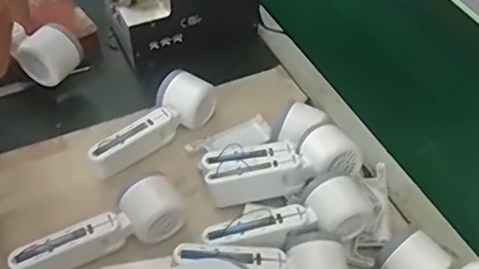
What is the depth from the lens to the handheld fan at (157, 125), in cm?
61.1
